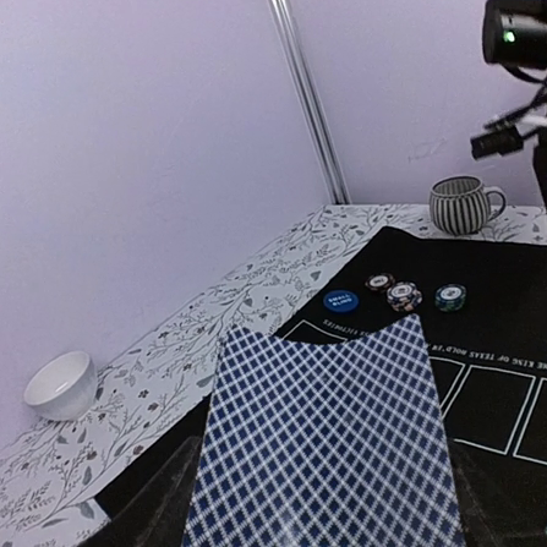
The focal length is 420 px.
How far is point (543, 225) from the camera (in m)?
0.605
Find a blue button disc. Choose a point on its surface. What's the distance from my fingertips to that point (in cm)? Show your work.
Where the fingertips would meet: pixel (321, 459), depth ~ 9.4 cm
Blue button disc: pixel (340, 301), depth ~ 56.6 cm
Ahead = object depth - fingertip depth = 56.6 - 9.4 = 47.2 cm
Right of the fingertips ~ 2.8 cm
Down from the fingertips ~ 2.1 cm
Straight-line distance = sqrt(ahead**2 + right**2 + down**2) = sqrt(47.2**2 + 2.8**2 + 2.1**2) = 47.3 cm
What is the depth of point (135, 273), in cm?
64.5
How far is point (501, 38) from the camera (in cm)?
30.2
